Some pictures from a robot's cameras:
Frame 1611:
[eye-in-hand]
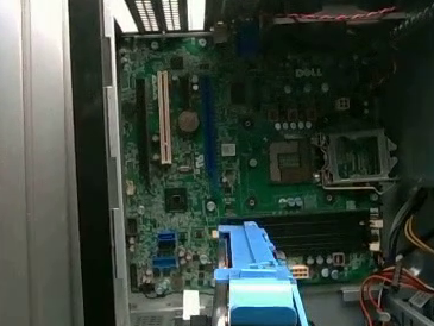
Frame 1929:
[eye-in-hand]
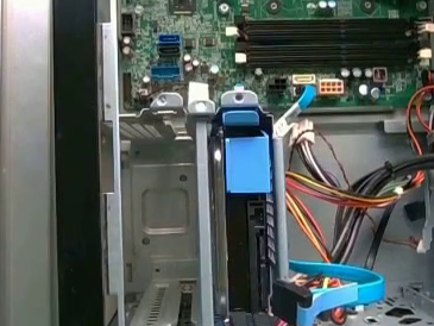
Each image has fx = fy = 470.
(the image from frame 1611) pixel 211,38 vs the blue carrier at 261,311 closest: The blue carrier at 261,311.
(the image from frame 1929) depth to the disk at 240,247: 9 inches.
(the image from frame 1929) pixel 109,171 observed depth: 8 inches.
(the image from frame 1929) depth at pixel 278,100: 14 inches.
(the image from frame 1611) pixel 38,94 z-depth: 18 inches.
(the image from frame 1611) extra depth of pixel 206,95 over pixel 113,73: 6 inches.
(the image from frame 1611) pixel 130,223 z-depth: 17 inches.
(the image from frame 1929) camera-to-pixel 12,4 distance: 15 inches.
